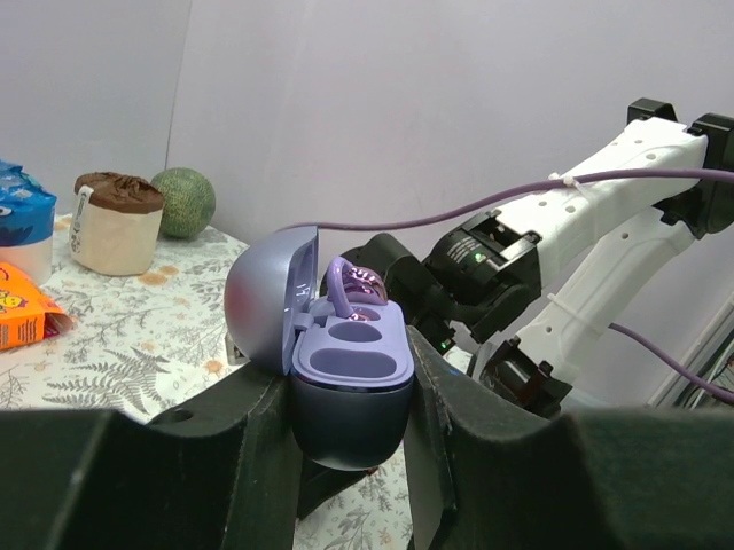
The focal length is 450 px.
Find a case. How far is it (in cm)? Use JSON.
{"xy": [348, 367], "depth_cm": 10.0}
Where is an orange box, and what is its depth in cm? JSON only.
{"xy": [31, 317], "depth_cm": 45.9}
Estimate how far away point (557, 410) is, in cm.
47.1
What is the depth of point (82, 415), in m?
0.034
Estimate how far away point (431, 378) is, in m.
0.095
